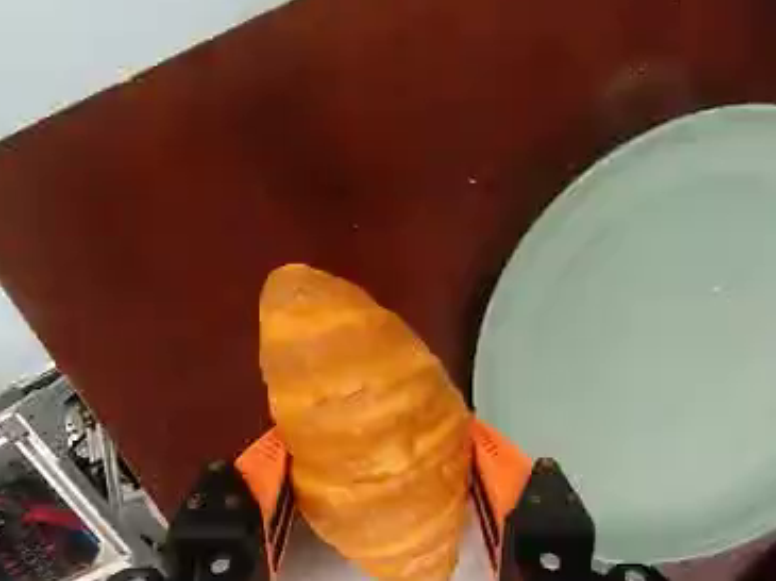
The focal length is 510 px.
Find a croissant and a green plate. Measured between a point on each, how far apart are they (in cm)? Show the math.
Croissant: pixel (368, 411), depth ≈ 15.1 cm
Green plate: pixel (698, 333), depth ≈ 28.2 cm
Difference across the image ≈ 18.2 cm
Depth difference = 28.2 − 15.1 = 13.1 cm
Distance = √(difference across the image² + depth difference²) = √(18.2² + 13.1²) = 22.4 cm
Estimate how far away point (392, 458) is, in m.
0.154
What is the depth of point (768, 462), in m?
0.312
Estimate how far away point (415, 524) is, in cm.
16.5
